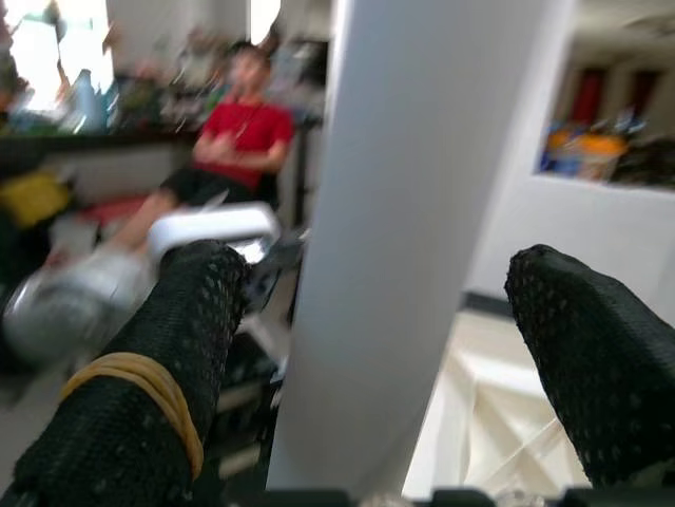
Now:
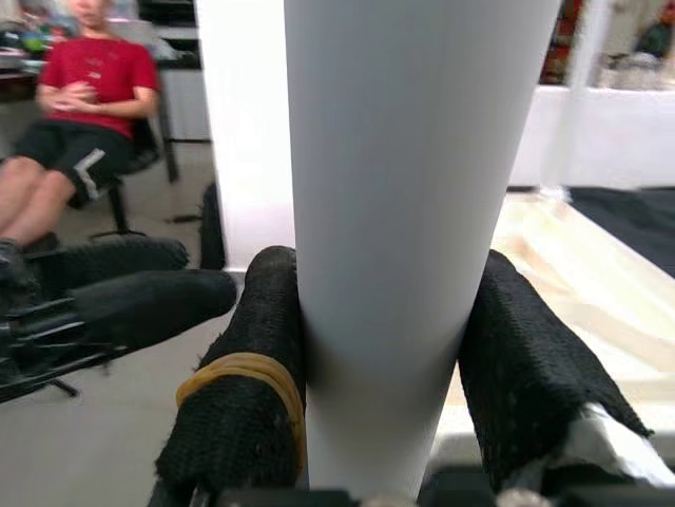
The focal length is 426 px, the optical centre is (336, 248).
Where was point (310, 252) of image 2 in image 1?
moved
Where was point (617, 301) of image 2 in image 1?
out of view
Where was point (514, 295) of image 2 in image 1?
on the gripper
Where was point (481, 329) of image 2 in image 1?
on the gripper
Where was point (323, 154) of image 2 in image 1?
moved
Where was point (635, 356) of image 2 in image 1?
out of view
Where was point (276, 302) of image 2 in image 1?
on the gripper
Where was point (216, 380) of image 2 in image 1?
on the gripper
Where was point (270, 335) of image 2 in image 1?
on the gripper
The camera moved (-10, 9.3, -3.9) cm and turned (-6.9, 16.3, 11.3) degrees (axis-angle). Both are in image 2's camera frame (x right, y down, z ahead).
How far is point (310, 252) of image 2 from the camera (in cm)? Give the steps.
In image 1: it moved, so can't triangulate
Estimated depth ≈ 6.7 cm
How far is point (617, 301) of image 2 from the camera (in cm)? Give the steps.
In image 1: out of view, so can't triangulate
Estimated depth ≈ 47.3 cm
